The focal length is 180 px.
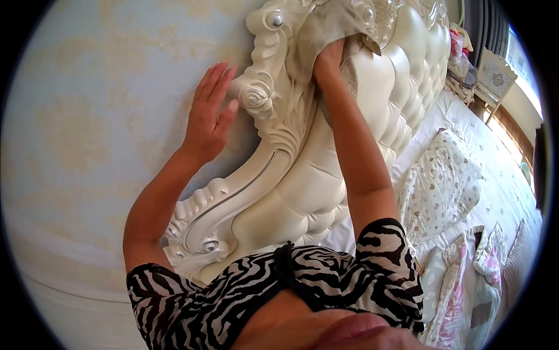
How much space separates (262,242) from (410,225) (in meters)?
0.753

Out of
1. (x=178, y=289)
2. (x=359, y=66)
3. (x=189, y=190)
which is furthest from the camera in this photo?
(x=189, y=190)

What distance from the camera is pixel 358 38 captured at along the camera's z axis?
0.269m

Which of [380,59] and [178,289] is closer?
[178,289]

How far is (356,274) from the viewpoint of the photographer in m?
0.194

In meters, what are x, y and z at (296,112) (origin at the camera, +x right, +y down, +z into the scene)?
(0.041, -0.105, 0.320)

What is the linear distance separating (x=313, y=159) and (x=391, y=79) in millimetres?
318

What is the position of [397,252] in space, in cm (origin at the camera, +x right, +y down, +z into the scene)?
(17.0, 11.5, 18.4)

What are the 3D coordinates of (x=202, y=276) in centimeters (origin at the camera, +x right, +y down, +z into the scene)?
(-26.6, 39.9, 54.5)

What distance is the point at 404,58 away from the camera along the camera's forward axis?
0.359 metres

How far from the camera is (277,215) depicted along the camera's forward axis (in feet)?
1.463

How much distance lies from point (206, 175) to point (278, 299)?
0.343 m

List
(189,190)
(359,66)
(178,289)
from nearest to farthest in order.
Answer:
(178,289) → (359,66) → (189,190)

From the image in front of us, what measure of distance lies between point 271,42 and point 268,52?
1.7 cm

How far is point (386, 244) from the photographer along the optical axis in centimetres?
20.1

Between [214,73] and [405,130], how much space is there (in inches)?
31.31

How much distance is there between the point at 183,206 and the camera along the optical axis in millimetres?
364

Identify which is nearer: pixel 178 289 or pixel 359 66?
pixel 178 289

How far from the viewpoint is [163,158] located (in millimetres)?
313

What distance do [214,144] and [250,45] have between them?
19.1 centimetres

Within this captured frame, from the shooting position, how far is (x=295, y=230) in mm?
565

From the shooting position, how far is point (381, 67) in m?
0.321
